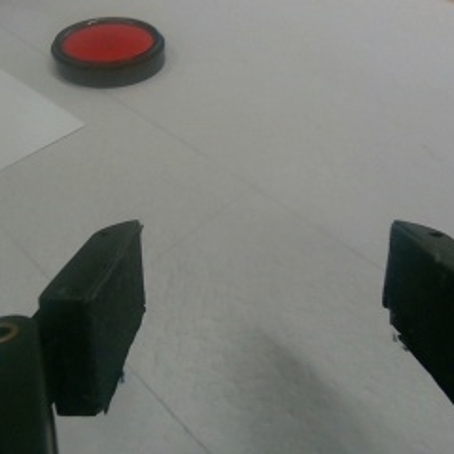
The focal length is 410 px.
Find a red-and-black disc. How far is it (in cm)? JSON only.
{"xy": [106, 52], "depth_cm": 24.6}
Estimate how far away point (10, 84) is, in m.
0.241
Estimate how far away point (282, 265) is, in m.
0.160
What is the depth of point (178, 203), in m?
0.181
